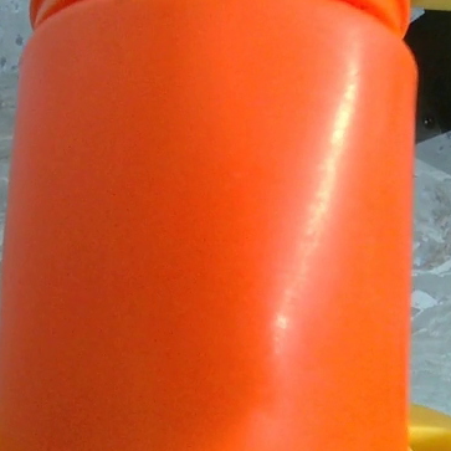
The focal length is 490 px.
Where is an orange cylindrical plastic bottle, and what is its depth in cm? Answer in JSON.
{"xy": [204, 328], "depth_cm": 4.7}
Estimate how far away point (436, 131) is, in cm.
18.2
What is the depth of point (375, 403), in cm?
5.1
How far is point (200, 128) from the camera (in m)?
0.05
